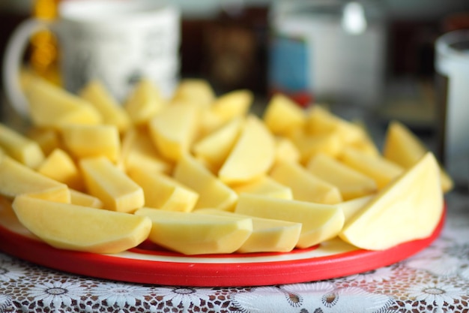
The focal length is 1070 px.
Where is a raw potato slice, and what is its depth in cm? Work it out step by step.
Position in the image: (81, 225)
Endpoints: (15, 212), (145, 237)
Apparent size = √((145 - 15)² + (237 - 212)²) = 132 px
True size ≈ 6.6 cm
Depth = focal length · true size / apparent size = 1070 · 6.6 / 132 = 53.5 cm
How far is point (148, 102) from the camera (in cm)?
64.7
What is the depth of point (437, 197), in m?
0.580
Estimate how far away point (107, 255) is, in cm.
53.3
